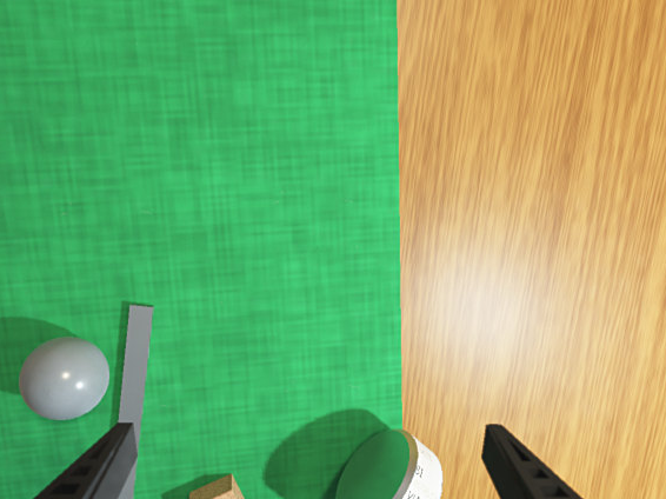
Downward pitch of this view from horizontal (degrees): 77
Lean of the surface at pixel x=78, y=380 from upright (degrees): 54
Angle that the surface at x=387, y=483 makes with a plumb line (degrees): 0
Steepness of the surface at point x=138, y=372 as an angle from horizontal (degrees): 0
